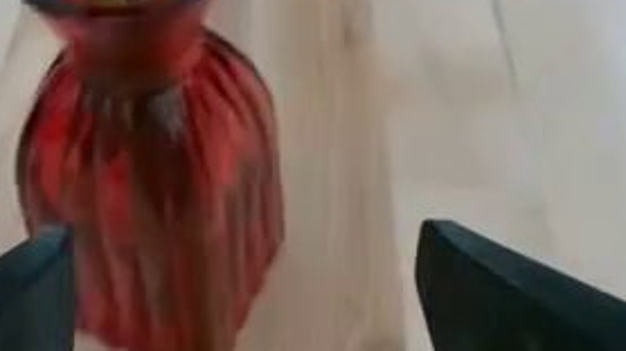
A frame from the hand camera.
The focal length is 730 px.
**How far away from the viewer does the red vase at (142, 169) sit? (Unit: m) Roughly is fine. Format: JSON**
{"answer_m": 0.14}

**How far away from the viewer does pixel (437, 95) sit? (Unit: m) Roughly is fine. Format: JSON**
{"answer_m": 0.25}

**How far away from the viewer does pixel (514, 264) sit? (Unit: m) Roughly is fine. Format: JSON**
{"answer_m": 0.09}

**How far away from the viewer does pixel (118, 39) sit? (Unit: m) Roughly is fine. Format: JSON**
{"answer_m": 0.12}

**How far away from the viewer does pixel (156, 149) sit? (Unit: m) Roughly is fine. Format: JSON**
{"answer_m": 0.14}

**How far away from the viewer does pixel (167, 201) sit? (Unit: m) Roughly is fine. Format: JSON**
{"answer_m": 0.14}

